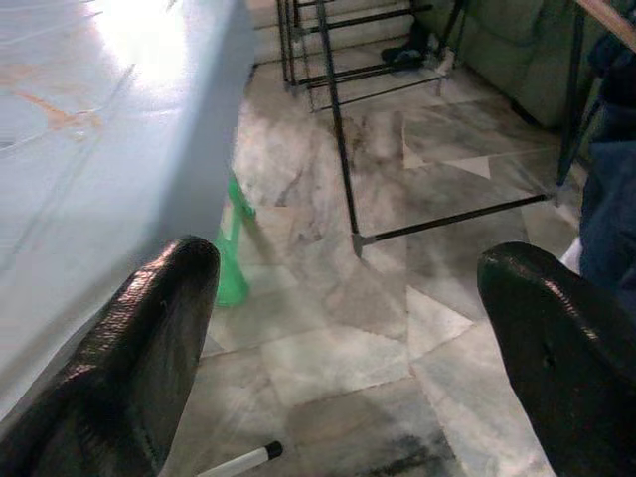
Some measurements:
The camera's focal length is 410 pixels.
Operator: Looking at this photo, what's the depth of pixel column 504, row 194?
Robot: 1115 millimeters
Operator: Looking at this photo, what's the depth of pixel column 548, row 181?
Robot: 1138 millimeters
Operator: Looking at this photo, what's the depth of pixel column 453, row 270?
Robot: 962 millimeters
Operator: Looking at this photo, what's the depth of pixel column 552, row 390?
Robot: 72 millimeters
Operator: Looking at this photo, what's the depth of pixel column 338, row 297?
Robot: 936 millimeters
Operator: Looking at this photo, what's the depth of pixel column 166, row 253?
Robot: 84 millimeters
